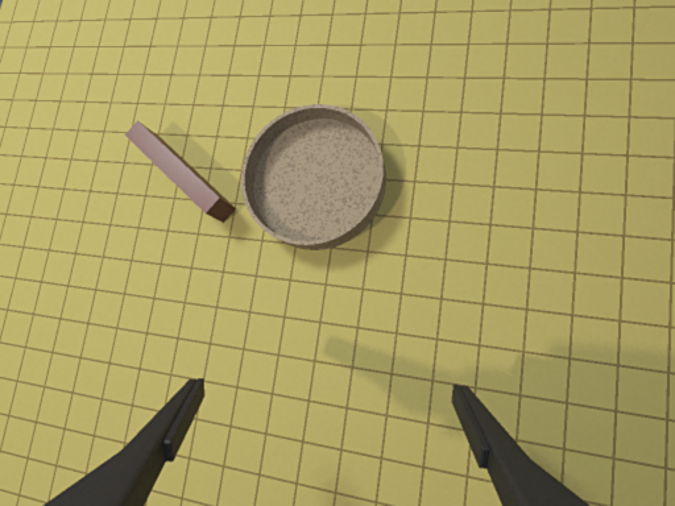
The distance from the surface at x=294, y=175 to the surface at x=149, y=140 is 7.2 cm.
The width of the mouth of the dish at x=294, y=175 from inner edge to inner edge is 6.2 cm.
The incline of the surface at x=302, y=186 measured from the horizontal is 0°.
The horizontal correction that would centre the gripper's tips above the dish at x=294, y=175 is 9.0 cm.
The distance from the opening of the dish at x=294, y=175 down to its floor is 1.0 cm.
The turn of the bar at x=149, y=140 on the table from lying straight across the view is 43°.
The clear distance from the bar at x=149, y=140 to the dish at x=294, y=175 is 0.9 cm.
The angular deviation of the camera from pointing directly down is 16°.
